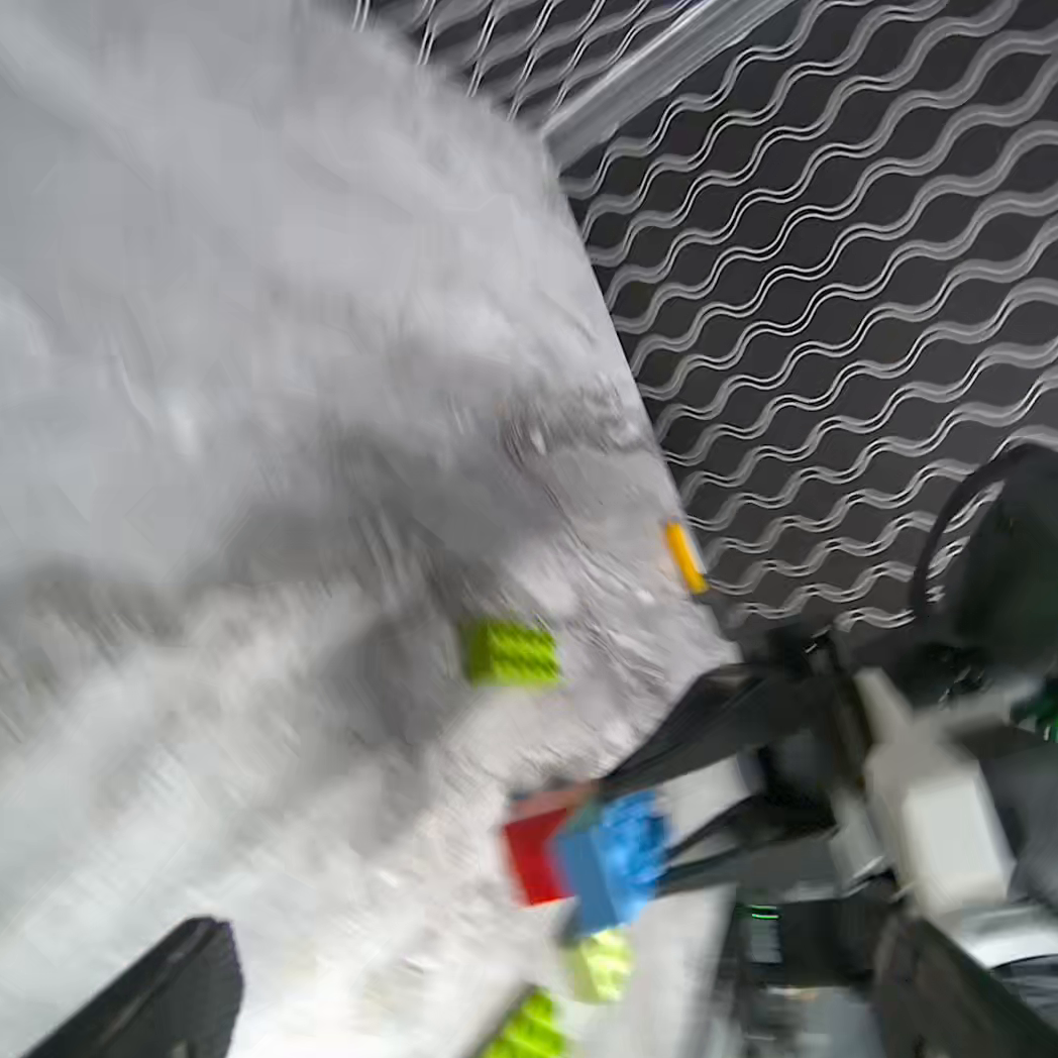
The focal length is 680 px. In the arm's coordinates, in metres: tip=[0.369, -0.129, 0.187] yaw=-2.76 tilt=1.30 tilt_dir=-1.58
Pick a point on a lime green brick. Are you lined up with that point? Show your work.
Lime green brick: at (524, 1053)
Spot straight below the gripper: (20, 1026)
Error right in the picture ≈ 0.209 m
Error up in the picture ≈ 0.002 m
Picture right, in the arm's axes = (cos(yaw), sin(yaw)) = (cos(-2.76), sin(-2.76)) = (-0.928, -0.372)
Picture up, in the arm's axes = (-sin(yaw), cos(yaw)) = (0.372, -0.928)
Move = error right × picture right + error up × picture up = 0.209 × (-0.928, -0.372) + 0.002 × (0.372, -0.928) = (-0.193, -0.080) m
Target = tip + move = (0.369, -0.129) + (-0.193, -0.080) = (0.176, -0.209) m
Length of the move = √((-0.193)² + (-0.080)²) = 0.209 m
Lined up (within 0.02 m)? 0.209 ≥ 0.02, so no
